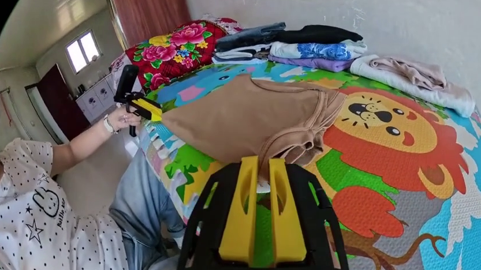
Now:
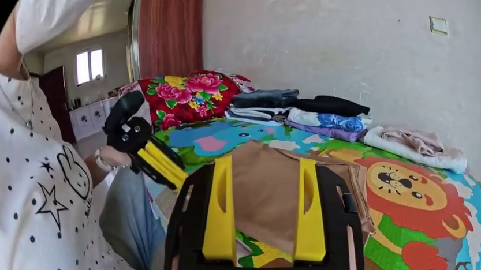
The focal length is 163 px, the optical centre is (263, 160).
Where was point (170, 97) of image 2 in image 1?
[155, 58]
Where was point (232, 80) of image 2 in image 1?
[217, 24]
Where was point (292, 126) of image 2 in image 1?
[276, 60]
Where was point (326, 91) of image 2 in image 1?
[315, 20]
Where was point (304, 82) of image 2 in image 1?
[291, 13]
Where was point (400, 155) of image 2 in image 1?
[392, 86]
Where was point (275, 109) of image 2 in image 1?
[256, 47]
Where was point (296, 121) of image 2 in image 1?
[278, 55]
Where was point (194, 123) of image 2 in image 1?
[182, 76]
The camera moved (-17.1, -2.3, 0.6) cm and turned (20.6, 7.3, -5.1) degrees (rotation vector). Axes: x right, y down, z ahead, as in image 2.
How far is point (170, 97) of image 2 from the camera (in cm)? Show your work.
In image 1: (155, 58)
Lens distortion: too large to triangulate
Depth ≈ 90.4 cm
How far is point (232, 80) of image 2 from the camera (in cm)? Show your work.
In image 1: (217, 24)
Lens distortion: too large to triangulate
Depth ≈ 123.5 cm
